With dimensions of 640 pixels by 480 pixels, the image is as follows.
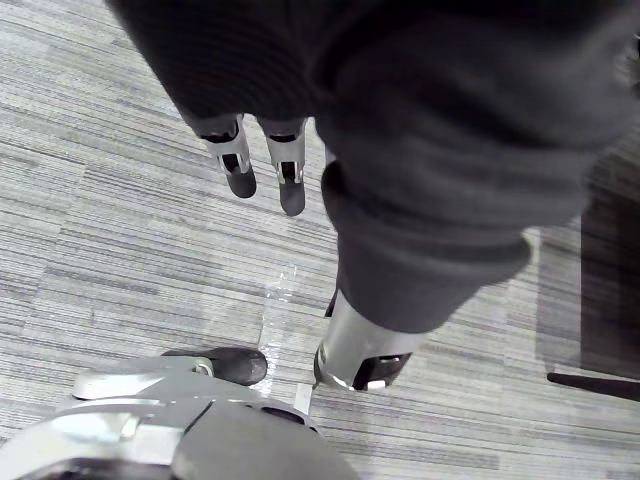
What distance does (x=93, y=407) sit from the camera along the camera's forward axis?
15.1 centimetres

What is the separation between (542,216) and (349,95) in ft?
0.146

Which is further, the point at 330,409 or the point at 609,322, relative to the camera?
the point at 609,322

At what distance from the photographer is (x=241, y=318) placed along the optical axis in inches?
22.86

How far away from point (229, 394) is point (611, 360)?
40.93 inches

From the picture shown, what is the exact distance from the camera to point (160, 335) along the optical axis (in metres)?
0.546

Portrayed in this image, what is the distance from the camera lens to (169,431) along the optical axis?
0.459 feet

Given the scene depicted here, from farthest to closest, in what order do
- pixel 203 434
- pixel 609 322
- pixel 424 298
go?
pixel 609 322 → pixel 203 434 → pixel 424 298

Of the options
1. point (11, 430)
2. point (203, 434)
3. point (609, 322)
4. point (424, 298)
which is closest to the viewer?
point (424, 298)

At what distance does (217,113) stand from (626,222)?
1205mm

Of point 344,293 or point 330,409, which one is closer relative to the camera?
point 344,293

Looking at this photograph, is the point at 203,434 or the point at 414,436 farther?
the point at 414,436

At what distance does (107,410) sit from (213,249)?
460 millimetres

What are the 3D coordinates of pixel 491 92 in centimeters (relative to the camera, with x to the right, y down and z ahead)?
(2.4, -2.4, 4.5)

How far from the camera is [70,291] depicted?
525 mm

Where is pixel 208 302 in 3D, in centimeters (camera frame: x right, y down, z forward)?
(-22.7, 9.8, 57.2)

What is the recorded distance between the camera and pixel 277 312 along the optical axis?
59.6cm

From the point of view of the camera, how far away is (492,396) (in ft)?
2.284

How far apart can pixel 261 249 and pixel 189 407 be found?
45.9 centimetres

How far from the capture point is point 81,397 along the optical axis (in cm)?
26.4

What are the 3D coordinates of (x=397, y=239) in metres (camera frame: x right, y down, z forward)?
(0.014, -0.002, 0.061)

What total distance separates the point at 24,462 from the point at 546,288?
94.6cm

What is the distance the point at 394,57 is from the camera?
0.148ft
